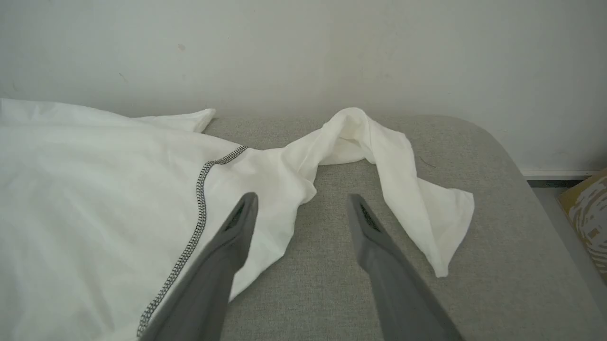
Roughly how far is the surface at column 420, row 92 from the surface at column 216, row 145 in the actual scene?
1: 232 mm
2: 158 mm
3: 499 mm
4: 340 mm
4
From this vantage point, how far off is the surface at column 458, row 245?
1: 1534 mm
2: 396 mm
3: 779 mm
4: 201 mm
4
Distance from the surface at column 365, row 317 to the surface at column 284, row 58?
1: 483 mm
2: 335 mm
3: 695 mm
2
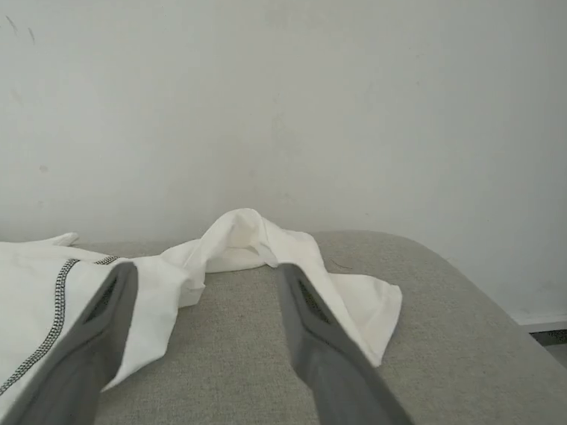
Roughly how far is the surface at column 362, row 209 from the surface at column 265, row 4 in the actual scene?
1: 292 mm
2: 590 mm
1
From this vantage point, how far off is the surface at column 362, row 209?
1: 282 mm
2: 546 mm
2
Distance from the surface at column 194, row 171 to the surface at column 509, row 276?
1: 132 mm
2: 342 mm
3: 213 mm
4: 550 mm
4
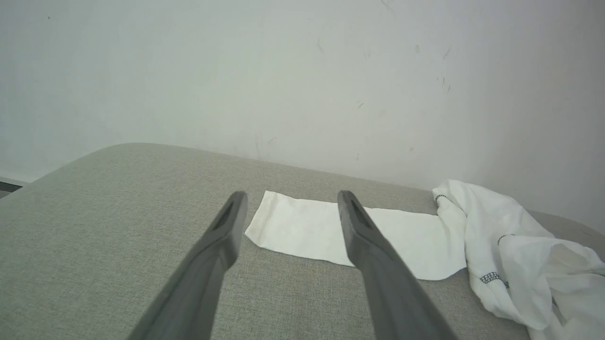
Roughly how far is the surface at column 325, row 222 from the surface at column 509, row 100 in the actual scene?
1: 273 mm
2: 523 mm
2
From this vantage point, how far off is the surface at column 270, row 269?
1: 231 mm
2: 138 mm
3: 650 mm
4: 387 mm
1
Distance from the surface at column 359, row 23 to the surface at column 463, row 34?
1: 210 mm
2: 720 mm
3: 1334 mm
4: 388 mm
1
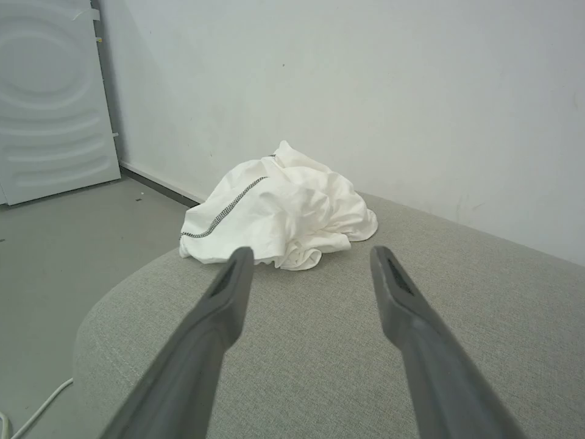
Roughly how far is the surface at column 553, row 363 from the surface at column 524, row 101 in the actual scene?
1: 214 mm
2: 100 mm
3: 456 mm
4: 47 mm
3
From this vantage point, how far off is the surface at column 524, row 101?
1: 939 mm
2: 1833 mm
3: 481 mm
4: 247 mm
3
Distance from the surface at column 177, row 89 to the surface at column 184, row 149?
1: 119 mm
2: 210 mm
2
